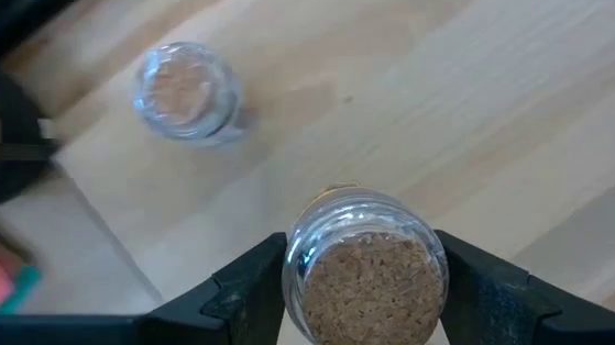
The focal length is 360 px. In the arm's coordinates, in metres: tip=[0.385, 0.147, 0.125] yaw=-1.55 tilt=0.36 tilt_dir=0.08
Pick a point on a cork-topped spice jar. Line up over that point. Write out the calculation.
Cork-topped spice jar: pixel (365, 287)
Where the gripper would land: (355, 247)
Gap right in the image: about 0.000 m
Gap up in the image: about -0.004 m
Image right, in the arm's axes = (cos(yaw), sin(yaw)) = (cos(-1.55), sin(-1.55)) = (0.021, -1.000)
Image up, in the arm's axes = (-sin(yaw), cos(yaw)) = (1.000, 0.021)
Move = gap right * image right + gap up * image up = 0.000 * (0.021, -1.000) + (-0.004) * (1.000, 0.021) = (-0.004, 0.000) m
New position = tip + move = (0.385, 0.147) + (-0.004, 0.000) = (0.381, 0.147) m
Length of the move = sqrt((-0.004)^2 + 0.000^2) = 0.004 m
Lined up before the move (within 0.02 m)? 0.004 < 0.02, so yes
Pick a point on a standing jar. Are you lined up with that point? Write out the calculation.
Standing jar: pixel (186, 92)
Where the gripper would land: (355, 247)
Gap right in the image: about -0.064 m
Gap up in the image: about 0.056 m
Image right, in the arm's axes = (cos(yaw), sin(yaw)) = (cos(-1.55), sin(-1.55)) = (0.021, -1.000)
Image up, in the arm's axes = (-sin(yaw), cos(yaw)) = (1.000, 0.021)
Move = gap right * image right + gap up * image up = -0.064 * (0.021, -1.000) + 0.056 * (1.000, 0.021) = (0.055, 0.065) m
New position = tip + move = (0.385, 0.147) + (0.055, 0.065) = (0.440, 0.212) m
Length of the move = sqrt(0.055^2 + 0.065^2) = 0.085 m
Lined up (within 0.02 m)? 0.085 >= 0.02, so no
